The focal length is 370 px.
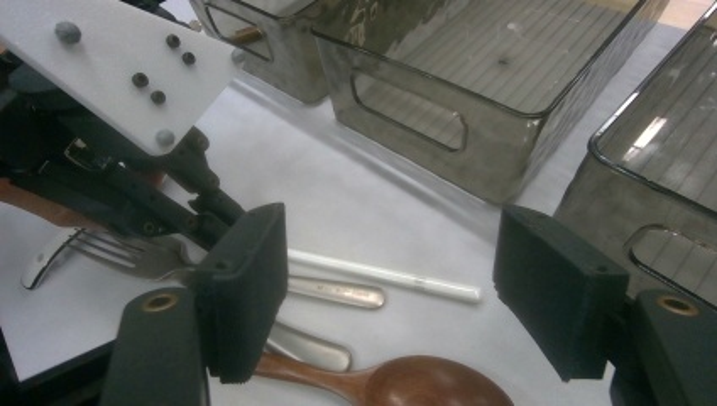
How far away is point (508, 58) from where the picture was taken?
305 mm

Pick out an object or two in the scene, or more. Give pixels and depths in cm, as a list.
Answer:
- fork [109,249]: 23.4 cm
- wooden spoon [423,383]: 16.2 cm

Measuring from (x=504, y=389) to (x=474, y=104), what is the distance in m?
0.137

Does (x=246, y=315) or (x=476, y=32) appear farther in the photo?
(x=476, y=32)

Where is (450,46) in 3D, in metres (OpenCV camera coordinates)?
(0.082, -0.139, 0.324)

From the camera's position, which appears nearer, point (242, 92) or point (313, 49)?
point (313, 49)

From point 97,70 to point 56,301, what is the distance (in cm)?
19.3

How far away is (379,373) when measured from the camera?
17.1 centimetres

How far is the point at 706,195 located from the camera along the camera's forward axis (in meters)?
0.211

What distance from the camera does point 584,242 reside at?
0.256 feet

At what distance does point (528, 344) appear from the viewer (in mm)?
181

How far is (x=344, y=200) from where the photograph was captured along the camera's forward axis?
0.248 meters

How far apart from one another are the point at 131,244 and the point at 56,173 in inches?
4.01

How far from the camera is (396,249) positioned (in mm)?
221

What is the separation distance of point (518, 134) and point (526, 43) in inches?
7.25

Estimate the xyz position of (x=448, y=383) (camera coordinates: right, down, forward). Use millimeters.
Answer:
(40, 78, 159)

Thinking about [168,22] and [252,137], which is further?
[252,137]

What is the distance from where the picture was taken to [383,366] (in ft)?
0.566
